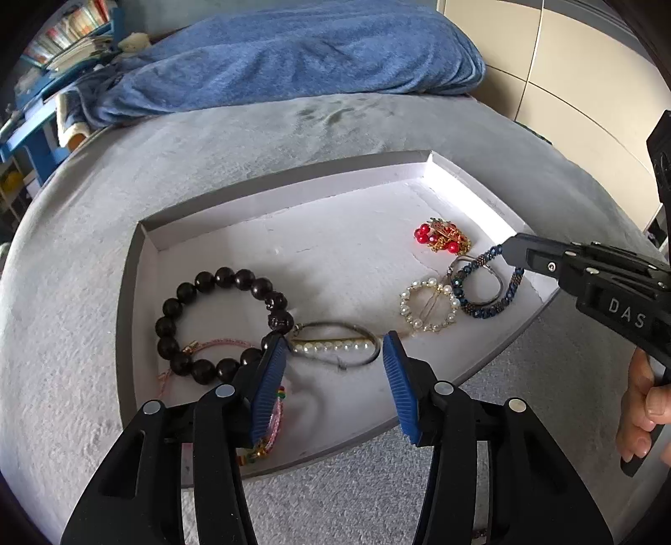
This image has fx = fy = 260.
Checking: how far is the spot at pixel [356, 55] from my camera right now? 54.7 centimetres
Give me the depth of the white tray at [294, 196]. 21.3 centimetres
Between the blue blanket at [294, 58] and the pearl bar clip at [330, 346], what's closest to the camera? The pearl bar clip
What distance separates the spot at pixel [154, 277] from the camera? 16.3 centimetres
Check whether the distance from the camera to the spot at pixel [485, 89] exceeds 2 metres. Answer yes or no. No
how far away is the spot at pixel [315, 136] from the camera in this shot 32.2 centimetres
